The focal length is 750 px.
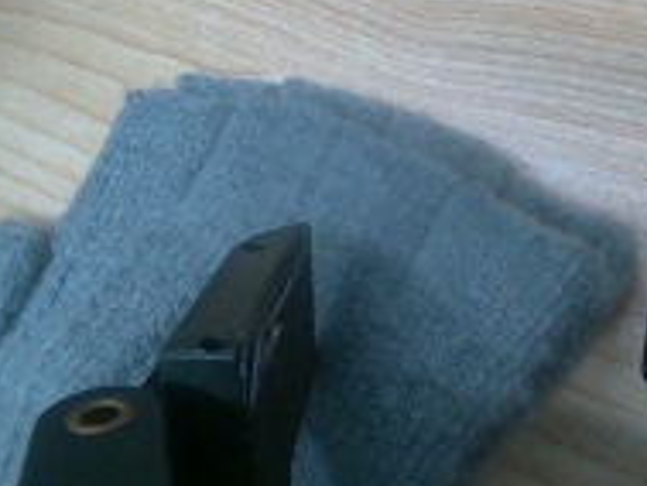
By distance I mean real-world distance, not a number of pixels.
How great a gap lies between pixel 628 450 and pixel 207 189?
0.245 feet

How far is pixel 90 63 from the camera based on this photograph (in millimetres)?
174

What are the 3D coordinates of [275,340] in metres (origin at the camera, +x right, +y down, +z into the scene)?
(-0.005, 0.010, 0.078)

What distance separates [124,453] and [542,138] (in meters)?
0.089

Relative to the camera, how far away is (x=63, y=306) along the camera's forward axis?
0.124 m

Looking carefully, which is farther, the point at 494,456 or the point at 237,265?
the point at 494,456

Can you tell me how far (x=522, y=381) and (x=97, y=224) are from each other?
0.075 meters

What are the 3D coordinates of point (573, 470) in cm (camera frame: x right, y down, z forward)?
(3.6, 3.3, 10.3)

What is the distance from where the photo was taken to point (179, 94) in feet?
0.452

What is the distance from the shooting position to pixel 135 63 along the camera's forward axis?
0.169 m

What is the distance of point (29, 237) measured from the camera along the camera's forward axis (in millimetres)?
136

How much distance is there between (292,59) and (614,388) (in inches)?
3.52

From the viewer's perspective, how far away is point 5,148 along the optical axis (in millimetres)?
174

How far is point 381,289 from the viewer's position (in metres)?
0.098

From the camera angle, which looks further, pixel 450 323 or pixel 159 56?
pixel 159 56

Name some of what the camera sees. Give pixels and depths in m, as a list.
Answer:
- grey glove [118,292]: 0.120 m

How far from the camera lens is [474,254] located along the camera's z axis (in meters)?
0.095

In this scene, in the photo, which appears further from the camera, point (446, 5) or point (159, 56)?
point (159, 56)
